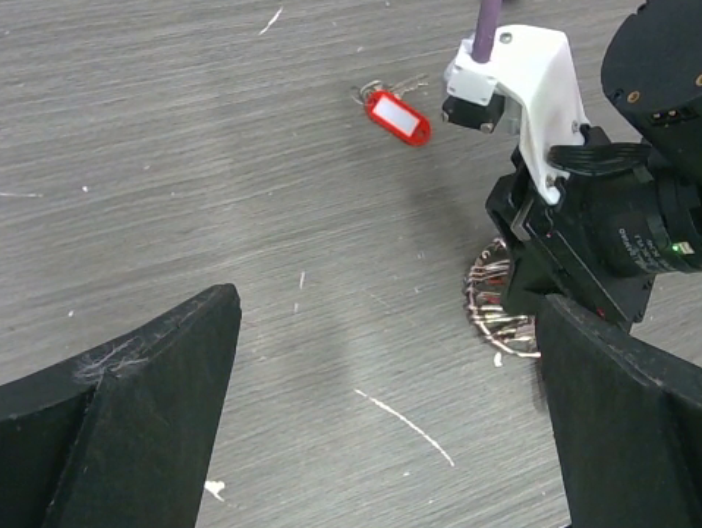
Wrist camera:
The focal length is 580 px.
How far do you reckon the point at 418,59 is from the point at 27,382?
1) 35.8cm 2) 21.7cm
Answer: 1) 35.8cm
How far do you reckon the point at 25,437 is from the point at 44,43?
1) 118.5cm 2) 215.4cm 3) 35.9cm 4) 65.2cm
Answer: 3) 35.9cm
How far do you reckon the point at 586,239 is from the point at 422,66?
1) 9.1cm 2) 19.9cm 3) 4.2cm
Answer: 2) 19.9cm
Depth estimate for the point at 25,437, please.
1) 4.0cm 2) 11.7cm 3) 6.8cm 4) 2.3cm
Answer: 3) 6.8cm
